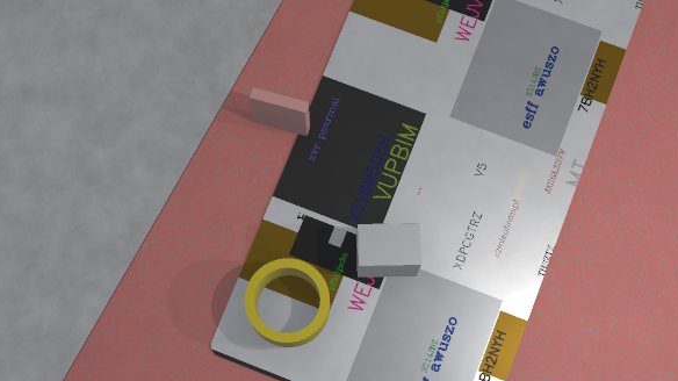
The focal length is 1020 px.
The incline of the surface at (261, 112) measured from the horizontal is 90°.
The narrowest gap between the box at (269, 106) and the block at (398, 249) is 142 mm.
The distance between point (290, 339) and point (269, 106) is 272 mm.
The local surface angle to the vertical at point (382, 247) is 90°.
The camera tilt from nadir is 15°.
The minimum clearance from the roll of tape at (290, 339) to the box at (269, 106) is 164 mm.
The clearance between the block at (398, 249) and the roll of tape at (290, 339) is 40 mm.
